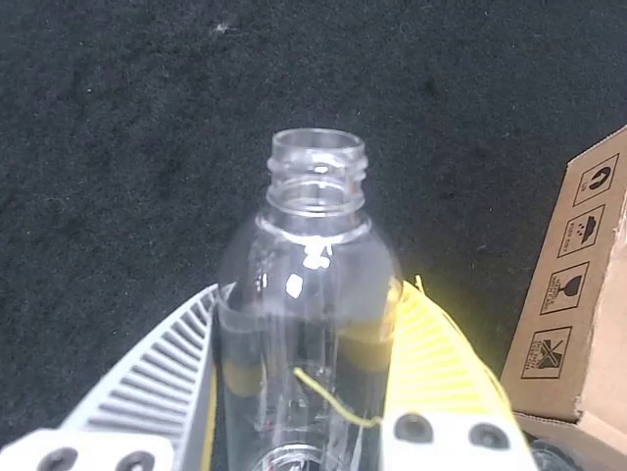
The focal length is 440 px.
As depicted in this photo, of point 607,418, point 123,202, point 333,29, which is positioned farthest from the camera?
point 333,29

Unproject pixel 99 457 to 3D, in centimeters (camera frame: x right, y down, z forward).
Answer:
(-3.1, 3.5, 6.9)

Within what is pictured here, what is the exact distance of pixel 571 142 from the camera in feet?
0.86

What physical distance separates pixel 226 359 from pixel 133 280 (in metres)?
0.10

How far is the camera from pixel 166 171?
21.0 centimetres

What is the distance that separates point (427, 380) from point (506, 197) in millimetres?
177

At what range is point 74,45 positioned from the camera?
0.727ft

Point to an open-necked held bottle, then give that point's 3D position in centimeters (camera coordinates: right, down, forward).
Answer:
[314,235], at (0.3, 0.1, 10.3)

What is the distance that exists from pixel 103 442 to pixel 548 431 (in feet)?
0.57

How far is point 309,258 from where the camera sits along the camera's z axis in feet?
0.33

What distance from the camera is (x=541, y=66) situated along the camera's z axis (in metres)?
0.28

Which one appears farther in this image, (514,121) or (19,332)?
(514,121)

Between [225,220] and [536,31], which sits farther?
[536,31]

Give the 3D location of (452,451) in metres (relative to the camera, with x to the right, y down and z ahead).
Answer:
(0.025, 0.036, 0.074)

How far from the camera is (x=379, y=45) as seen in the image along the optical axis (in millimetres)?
257

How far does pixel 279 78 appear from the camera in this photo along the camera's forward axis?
23.7 centimetres

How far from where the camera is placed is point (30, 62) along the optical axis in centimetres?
21.5

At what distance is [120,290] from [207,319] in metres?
0.10
